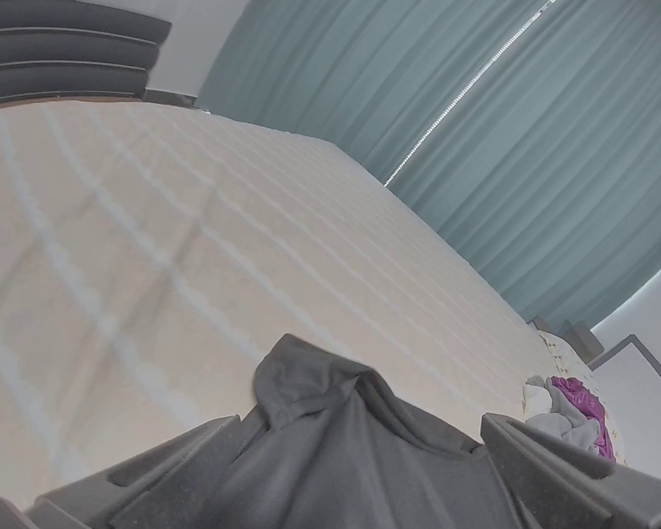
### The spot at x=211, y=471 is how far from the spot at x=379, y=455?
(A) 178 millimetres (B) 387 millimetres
A

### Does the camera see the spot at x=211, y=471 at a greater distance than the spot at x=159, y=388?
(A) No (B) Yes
A

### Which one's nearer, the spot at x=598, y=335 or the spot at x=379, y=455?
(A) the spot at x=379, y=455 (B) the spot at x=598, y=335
A

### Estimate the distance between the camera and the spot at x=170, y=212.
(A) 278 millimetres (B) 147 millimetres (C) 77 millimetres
A

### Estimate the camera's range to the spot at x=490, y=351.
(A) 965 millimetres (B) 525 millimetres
B

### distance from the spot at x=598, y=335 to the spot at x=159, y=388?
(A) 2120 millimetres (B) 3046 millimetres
A

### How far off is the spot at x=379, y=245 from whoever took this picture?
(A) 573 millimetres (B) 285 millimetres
A

